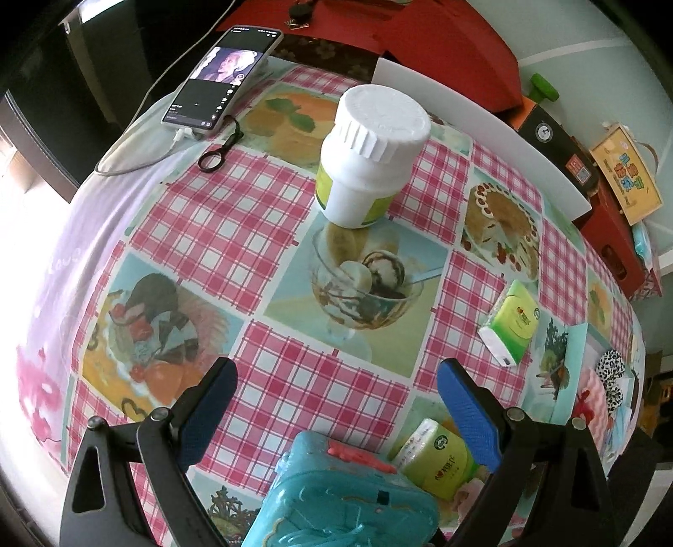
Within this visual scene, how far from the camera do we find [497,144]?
0.271 meters

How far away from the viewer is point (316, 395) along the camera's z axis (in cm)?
16.3

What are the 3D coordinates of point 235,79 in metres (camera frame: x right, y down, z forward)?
(-0.104, -0.219, 0.187)

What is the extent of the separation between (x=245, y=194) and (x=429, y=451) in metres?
0.236

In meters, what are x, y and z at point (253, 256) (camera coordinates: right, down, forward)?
(-0.059, -0.023, 0.179)

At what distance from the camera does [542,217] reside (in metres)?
0.243

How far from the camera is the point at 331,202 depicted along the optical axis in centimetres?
16.7

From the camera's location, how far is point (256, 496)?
13.6 cm

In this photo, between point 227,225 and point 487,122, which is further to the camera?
point 487,122

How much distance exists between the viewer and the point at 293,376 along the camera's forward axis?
16.4cm

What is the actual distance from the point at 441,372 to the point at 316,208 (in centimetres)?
15.2

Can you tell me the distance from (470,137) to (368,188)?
0.772 feet

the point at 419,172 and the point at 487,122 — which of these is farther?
the point at 487,122

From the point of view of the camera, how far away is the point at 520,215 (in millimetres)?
236

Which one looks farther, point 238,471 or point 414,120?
point 238,471

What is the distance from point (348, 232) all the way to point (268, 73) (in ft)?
0.813

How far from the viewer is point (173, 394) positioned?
144 mm

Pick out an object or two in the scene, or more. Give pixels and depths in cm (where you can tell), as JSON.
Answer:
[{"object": "black ring strap", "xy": [219, 150]}, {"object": "checked tablecloth", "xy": [269, 236], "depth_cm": 18.5}, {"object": "phone", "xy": [223, 80], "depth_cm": 18.6}]
